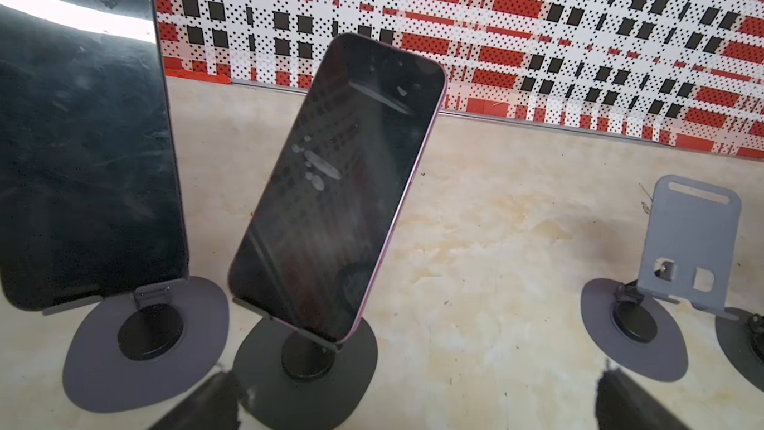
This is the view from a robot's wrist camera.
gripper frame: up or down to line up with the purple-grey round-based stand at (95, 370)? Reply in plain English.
For pointing at the purple-grey round-based stand at (95, 370), the required vertical shift in the gripper's frame is down.
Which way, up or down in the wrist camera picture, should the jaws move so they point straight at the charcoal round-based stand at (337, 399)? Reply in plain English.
Direction: down.
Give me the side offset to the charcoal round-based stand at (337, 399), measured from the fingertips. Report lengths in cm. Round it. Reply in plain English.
From here, 5 cm left.
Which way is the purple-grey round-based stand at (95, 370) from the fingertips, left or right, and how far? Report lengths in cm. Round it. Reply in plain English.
Just about 18 cm left.
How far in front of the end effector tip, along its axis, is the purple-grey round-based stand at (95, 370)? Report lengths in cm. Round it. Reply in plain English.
The purple-grey round-based stand at (95, 370) is 9 cm ahead.
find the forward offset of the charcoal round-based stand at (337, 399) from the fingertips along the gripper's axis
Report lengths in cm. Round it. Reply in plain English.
About 8 cm, forward only.
